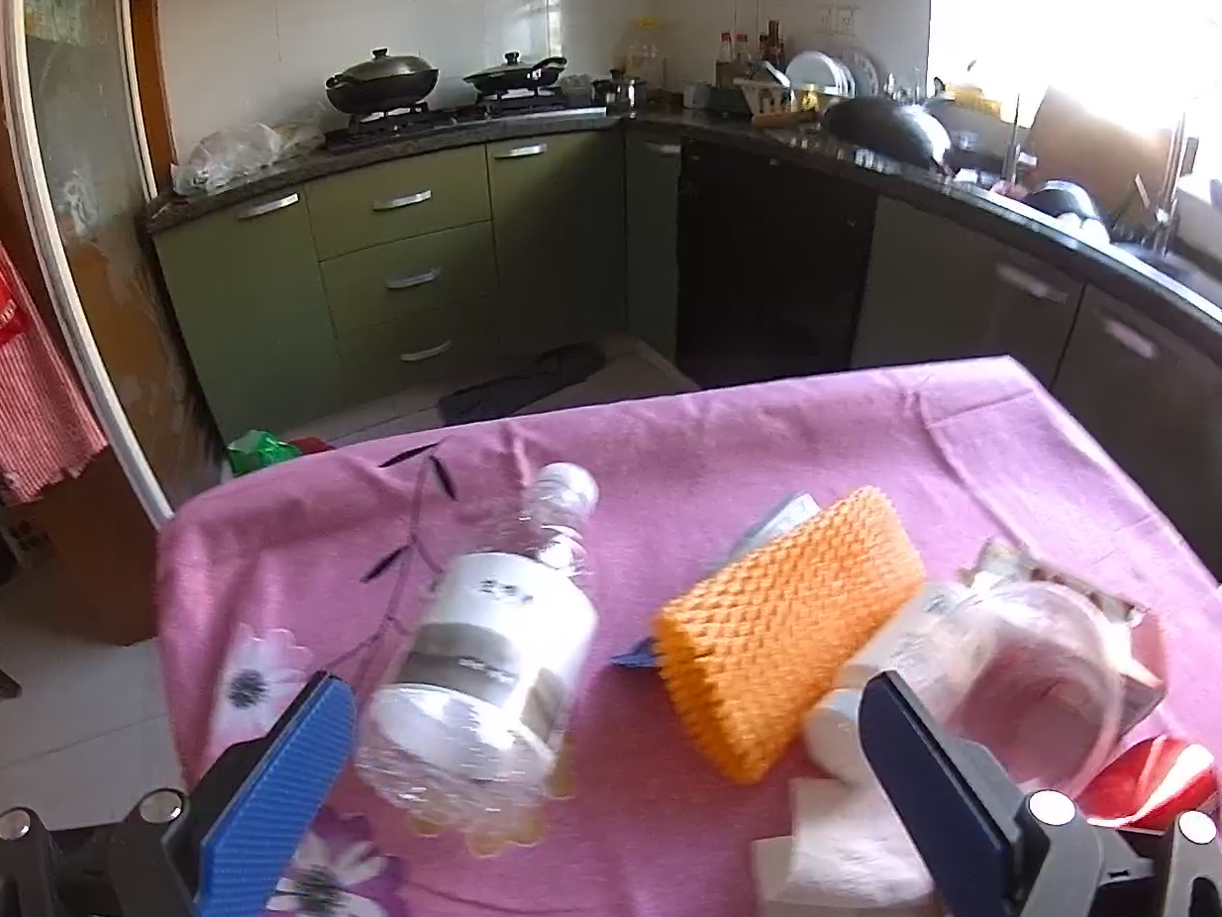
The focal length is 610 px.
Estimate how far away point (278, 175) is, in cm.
112.0
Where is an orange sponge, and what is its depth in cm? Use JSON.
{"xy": [758, 639], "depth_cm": 20.9}
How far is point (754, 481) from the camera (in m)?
0.331
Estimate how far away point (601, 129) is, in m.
1.406
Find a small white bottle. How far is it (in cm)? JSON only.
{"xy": [460, 742], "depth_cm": 17.6}
